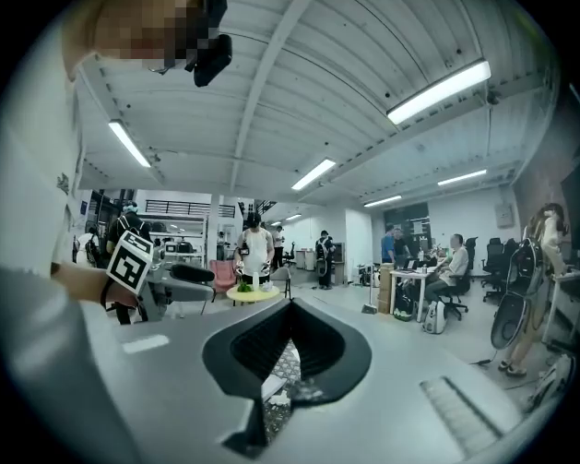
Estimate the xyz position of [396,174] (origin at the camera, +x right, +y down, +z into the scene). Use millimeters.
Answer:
(2514, -1360, 2673)

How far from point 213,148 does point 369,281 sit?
4785 millimetres

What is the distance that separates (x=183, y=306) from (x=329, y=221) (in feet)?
15.066

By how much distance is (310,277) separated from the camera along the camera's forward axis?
14.632ft

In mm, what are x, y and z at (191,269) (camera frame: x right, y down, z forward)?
(-210, 80, 255)

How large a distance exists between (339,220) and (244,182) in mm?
3011

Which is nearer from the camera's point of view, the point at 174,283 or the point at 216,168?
the point at 174,283

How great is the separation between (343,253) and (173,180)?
5.215 metres

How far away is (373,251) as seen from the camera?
179.54 inches

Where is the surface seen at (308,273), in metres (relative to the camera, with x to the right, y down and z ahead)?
(0.618, 1.402, 4.549)

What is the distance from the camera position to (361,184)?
3429 mm

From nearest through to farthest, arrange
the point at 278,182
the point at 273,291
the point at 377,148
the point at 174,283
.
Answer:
the point at 174,283 → the point at 273,291 → the point at 377,148 → the point at 278,182

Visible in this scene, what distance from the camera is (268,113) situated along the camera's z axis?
1430mm

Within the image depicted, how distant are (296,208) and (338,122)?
360.5 centimetres

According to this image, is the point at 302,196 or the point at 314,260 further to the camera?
the point at 314,260

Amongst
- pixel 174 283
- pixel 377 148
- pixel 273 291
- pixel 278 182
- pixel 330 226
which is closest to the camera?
pixel 174 283

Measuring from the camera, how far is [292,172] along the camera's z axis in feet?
9.502

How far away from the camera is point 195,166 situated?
2.508 meters

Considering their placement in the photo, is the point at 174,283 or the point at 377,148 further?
the point at 377,148

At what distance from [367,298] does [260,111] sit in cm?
381.8

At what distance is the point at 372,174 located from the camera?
111.60 inches

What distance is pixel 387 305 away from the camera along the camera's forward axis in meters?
1.876

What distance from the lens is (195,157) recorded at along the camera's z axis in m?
2.190
